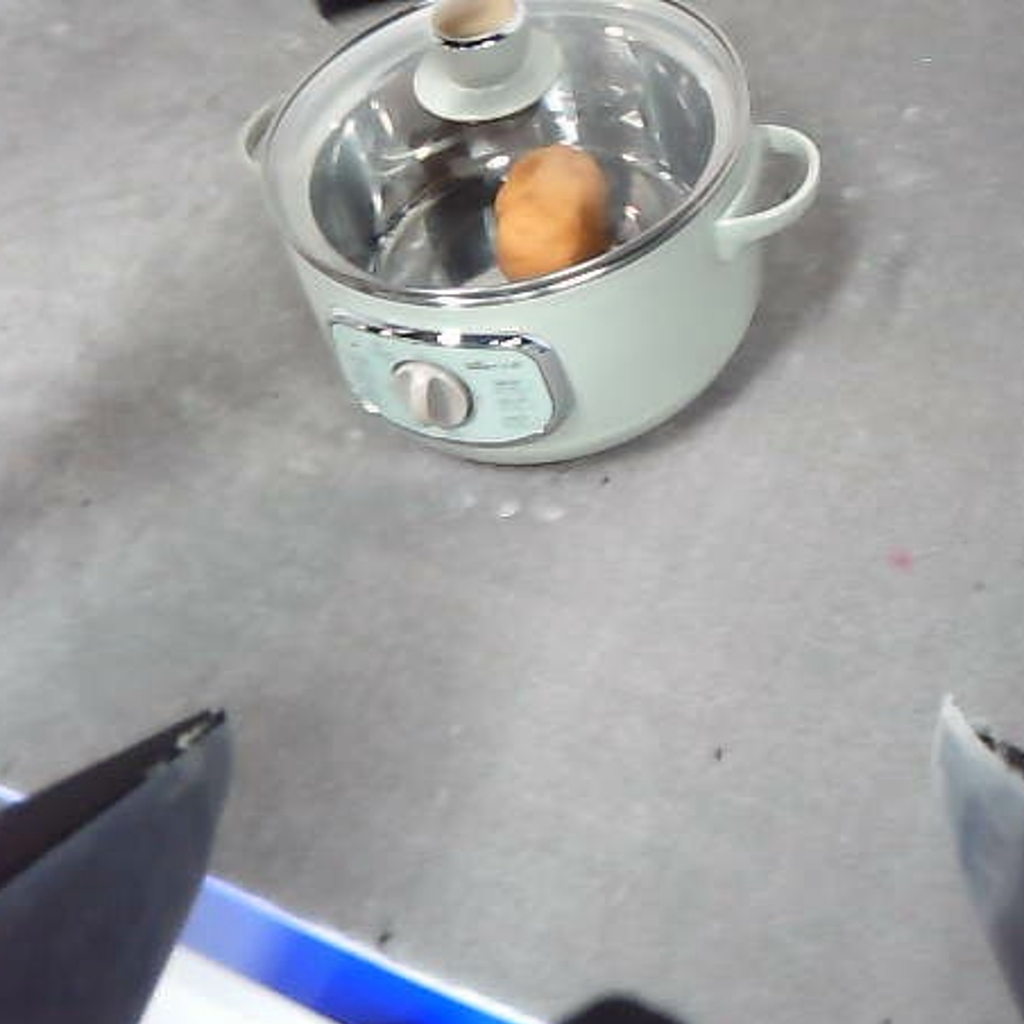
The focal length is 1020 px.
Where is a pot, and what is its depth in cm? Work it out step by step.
Location: (540, 338)
Opposite edges: (319, 323), (751, 107)
Apparent size = √((751 − 319)² + (323 − 107)²) = 483 px
Physical size ≈ 23.0 cm
Depth = focal length × physical size / apparent size = 1020 × 23.0 / 483 = 48.6 cm
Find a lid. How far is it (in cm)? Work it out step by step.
Location: (610, 116)
Opposite edges: (264, 166), (743, 137)
Apparent size = √((743 − 264)² + (166 − 137)²) = 480 px
Physical size ≈ 24.1 cm
Depth = focal length × physical size / apparent size = 1020 × 24.1 / 480 = 51.2 cm
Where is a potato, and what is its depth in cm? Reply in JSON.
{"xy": [549, 211], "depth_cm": 51.9}
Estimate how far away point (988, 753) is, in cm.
12.0
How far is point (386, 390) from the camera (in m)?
0.499
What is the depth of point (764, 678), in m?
0.477
